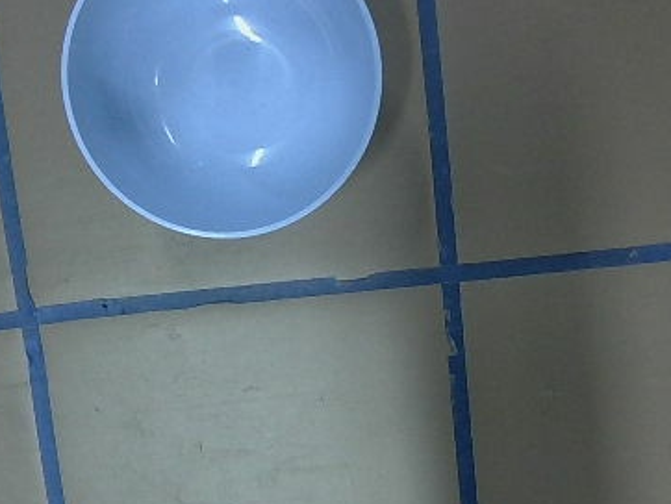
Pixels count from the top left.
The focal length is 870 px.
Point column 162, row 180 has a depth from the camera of 44.8 centimeters.
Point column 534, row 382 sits 49.2 centimeters from the camera.
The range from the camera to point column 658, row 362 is 49.1 centimeters.
